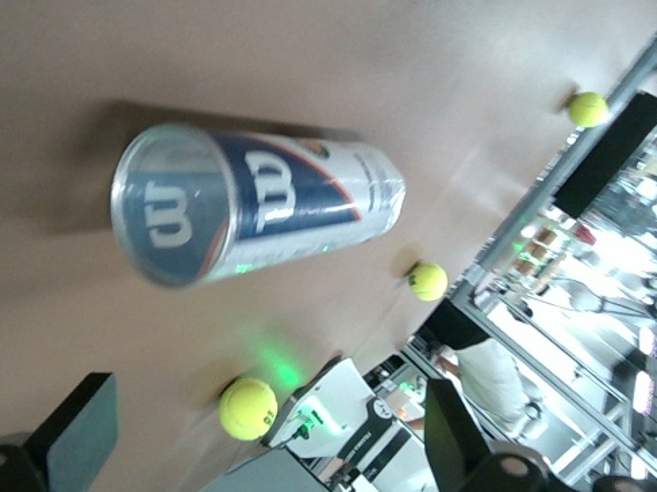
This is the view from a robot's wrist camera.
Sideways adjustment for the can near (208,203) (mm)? About 33 mm left.
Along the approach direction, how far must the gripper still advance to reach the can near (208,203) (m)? Still 0.079 m.
